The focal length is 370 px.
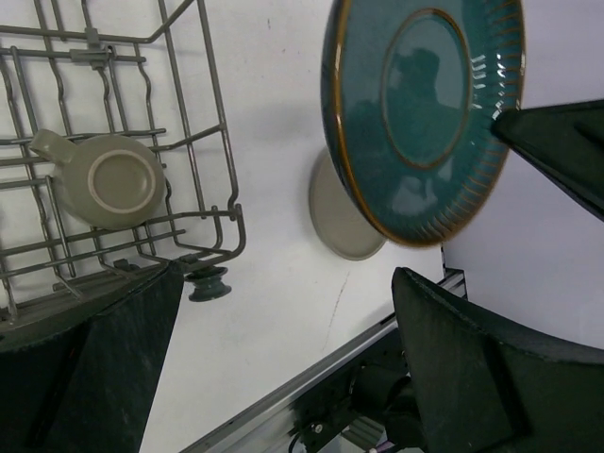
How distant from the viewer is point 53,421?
7.4 cm

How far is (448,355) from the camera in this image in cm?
9.2

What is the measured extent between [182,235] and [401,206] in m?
0.215

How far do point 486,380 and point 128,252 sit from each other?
11.05 inches

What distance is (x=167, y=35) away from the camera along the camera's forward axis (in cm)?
28.3

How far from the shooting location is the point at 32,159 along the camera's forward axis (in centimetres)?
24.6

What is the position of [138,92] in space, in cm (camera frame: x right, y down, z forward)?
(-13.0, -10.9, 29.3)

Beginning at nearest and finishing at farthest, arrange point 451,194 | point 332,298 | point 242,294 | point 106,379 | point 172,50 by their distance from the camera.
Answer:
point 106,379
point 451,194
point 172,50
point 242,294
point 332,298

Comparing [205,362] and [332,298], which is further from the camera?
[332,298]

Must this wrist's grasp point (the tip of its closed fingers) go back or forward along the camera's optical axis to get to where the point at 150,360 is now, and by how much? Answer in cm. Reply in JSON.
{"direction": "back", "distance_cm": 3.0}

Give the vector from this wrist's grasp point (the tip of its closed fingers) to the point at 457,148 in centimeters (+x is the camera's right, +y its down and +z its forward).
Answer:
(8.8, -6.0, 4.3)

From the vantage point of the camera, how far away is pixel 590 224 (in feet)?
1.564

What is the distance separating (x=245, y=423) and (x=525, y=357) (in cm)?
36.2

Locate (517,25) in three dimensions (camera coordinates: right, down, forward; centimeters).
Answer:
(10.9, -10.2, 18.3)

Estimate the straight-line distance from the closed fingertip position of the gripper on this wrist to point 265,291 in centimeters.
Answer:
23.7

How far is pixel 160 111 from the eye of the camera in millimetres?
306

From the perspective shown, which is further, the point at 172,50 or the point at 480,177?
the point at 172,50

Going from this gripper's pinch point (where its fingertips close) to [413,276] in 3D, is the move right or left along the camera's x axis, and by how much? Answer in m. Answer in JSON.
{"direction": "right", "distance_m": 0.045}

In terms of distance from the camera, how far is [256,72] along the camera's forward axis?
0.364m

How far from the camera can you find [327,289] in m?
0.435

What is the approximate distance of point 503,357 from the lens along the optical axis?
0.067m

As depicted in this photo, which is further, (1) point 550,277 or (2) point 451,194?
(1) point 550,277

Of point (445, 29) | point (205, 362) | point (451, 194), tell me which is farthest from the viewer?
point (205, 362)

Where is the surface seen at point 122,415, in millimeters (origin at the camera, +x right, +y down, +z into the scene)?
(-49, 52, 101)

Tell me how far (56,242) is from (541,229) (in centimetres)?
58.0

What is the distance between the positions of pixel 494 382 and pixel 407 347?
6.0 cm

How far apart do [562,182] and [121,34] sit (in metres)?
0.318
